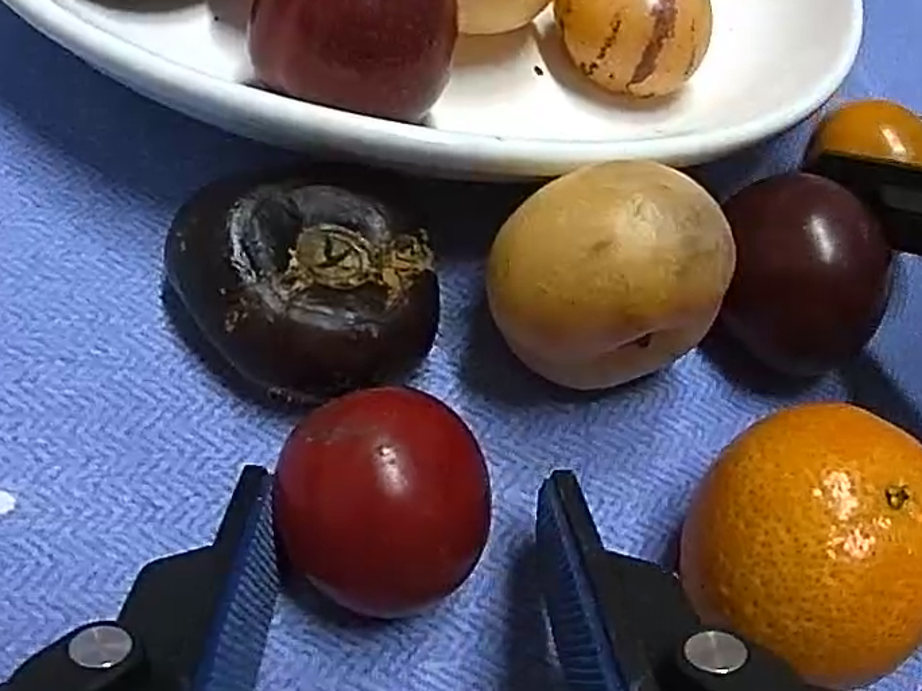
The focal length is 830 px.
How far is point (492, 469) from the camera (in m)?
0.14
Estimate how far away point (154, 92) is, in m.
0.13
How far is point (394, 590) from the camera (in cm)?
10.8
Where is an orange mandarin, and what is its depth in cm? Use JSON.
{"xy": [821, 542], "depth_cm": 10.1}
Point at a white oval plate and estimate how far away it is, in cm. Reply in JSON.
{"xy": [785, 41], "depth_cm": 19.9}
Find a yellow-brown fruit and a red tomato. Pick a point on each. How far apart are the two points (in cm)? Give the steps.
Yellow-brown fruit: at (607, 271), depth ~ 12.2 cm
Red tomato: at (383, 497), depth ~ 10.6 cm
Offset across the image ~ 4.4 cm
Depth offset = 12.2 - 10.6 = 1.6 cm
Straight-line distance = sqrt(offset across the image**2 + depth offset**2) = sqrt(4.4**2 + 1.6**2) = 4.7 cm
